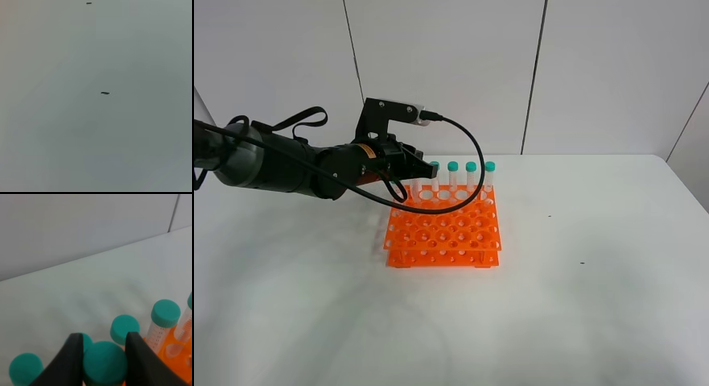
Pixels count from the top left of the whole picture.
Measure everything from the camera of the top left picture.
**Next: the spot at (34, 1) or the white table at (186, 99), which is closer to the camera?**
the white table at (186, 99)

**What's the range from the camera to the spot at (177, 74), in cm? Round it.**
48 centimeters

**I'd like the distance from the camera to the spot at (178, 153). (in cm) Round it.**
42 centimeters

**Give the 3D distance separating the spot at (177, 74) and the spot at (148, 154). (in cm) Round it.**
10 centimeters

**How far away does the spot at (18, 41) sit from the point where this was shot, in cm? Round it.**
51 centimeters

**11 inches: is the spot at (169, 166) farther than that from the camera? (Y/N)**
Y

